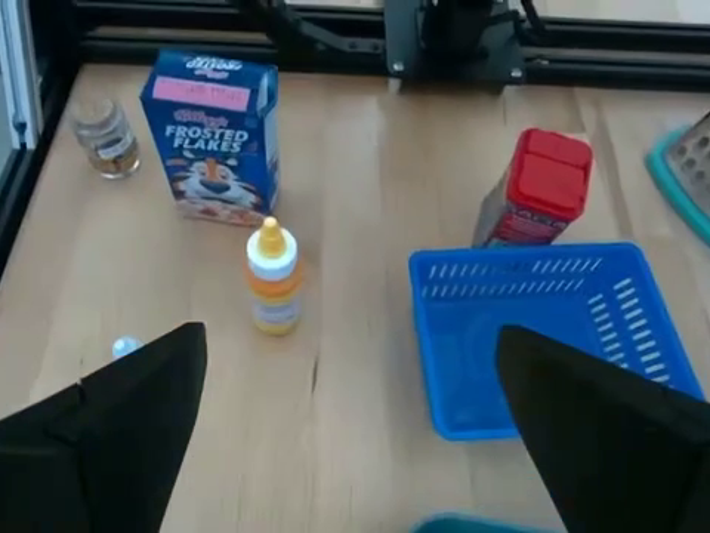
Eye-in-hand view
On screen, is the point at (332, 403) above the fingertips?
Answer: No.
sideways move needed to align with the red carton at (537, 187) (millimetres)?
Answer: Roughly 130 mm right for the red carton at (537, 187).
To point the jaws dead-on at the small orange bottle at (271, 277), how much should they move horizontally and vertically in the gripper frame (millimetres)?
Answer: The in-plane displacement from the gripper axis to the small orange bottle at (271, 277) amounts to 33 mm left and 42 mm down.
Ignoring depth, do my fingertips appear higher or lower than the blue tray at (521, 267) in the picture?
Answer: The fingertips are lower in the picture.
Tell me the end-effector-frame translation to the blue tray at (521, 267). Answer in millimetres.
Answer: The TCP reaches the blue tray at (521, 267) after a tool-frame translation of 129 mm right, 58 mm down and 202 mm forward.
